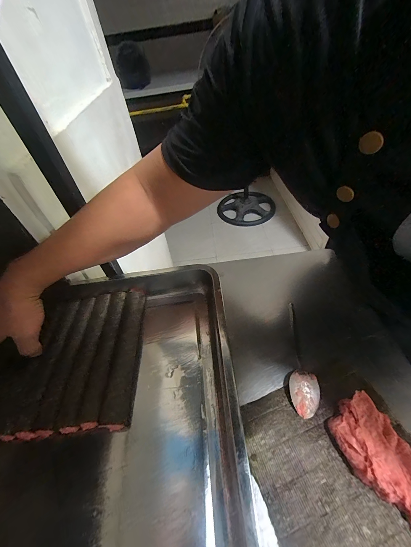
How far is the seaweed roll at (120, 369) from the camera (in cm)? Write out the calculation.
Endpoints: (141, 291), (113, 431)
True span ≈ 22.5 cm
Span in the image = √((141 - 113)² + (431 - 291)²) = 143 px
Focal length ≈ 230 px
Distance from the camera = focal length · true span / span in the image = 230 · 22.5 / 143 = 36.2 cm
